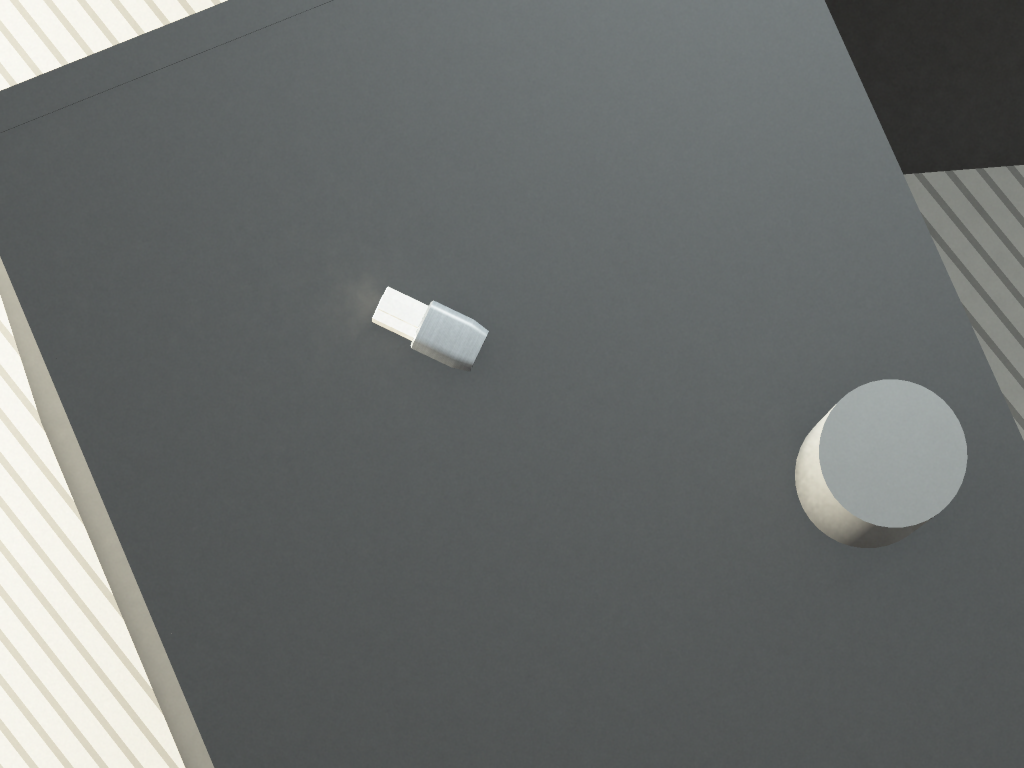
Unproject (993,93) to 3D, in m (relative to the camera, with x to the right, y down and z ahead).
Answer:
(0.219, -0.132, 1.748)

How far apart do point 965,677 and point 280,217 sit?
269 millimetres

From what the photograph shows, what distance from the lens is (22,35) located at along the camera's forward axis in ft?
6.201

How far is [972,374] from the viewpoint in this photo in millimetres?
1269

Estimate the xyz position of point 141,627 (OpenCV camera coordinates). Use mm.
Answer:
(-142, 93, 1473)

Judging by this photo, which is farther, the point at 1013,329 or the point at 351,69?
the point at 1013,329

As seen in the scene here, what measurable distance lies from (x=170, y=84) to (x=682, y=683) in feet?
0.848

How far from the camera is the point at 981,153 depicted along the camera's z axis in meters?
1.875

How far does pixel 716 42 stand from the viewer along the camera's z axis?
1.281m

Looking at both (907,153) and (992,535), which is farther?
(907,153)

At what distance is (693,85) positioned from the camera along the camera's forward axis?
1.278m

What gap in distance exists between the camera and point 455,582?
1245 millimetres

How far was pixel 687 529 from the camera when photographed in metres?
1.253

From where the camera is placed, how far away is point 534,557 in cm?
124.8

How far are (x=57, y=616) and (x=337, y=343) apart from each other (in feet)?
2.045

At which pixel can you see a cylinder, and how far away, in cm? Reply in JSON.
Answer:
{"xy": [881, 463], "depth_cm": 120.8}

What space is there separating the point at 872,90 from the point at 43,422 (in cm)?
41.2

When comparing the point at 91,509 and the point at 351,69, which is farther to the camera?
the point at 91,509
